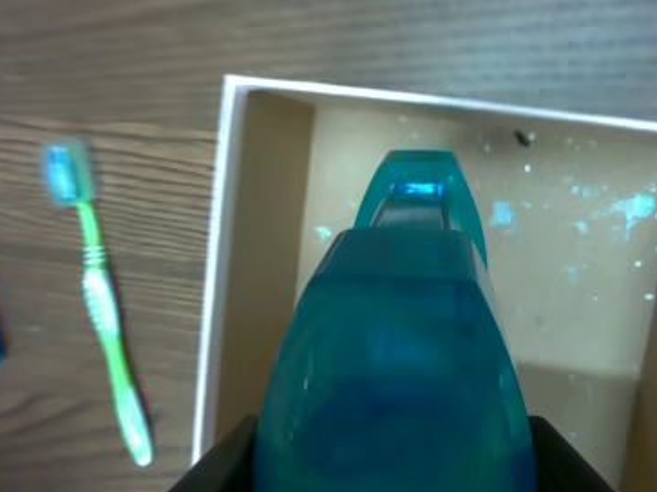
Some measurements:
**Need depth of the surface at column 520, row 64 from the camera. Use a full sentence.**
The distance from the camera to the surface at column 520, row 64 is 10.8in.

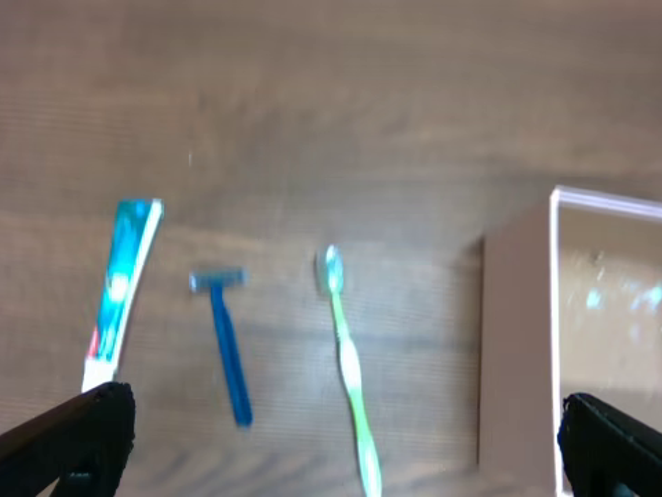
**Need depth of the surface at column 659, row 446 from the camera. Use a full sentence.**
The distance from the camera to the surface at column 659, row 446 is 2.6in.

